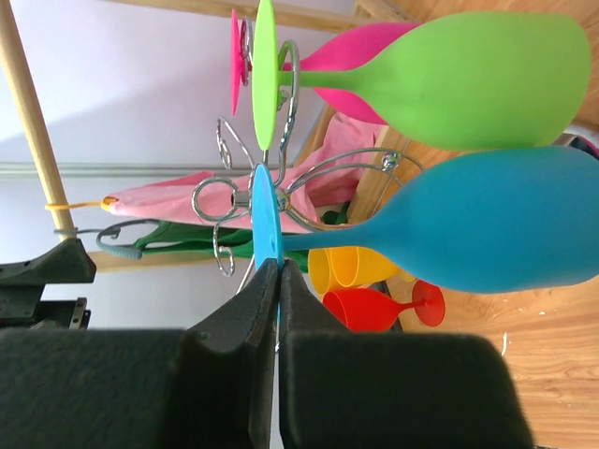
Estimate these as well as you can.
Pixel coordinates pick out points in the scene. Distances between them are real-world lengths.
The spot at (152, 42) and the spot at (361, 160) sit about 18.1 in from each other.
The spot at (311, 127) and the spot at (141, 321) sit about 26.7 in from each other.
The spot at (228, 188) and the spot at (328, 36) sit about 16.1 in from each other.
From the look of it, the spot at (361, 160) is 27.3 in from the camera.
